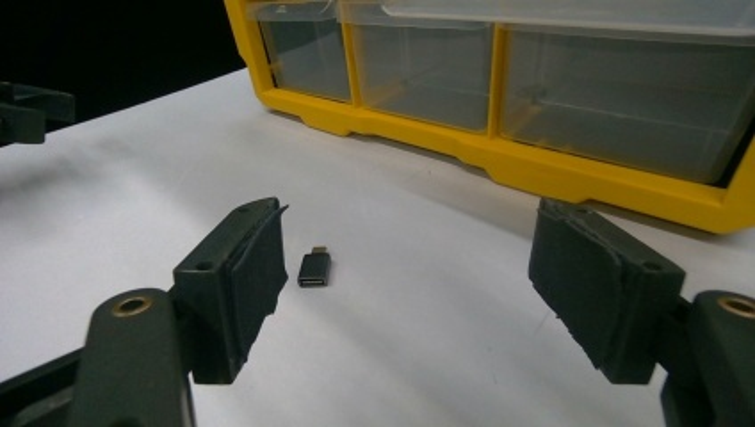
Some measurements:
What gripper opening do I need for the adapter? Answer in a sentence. To grasp the adapter, the gripper must open about 1.5 cm.
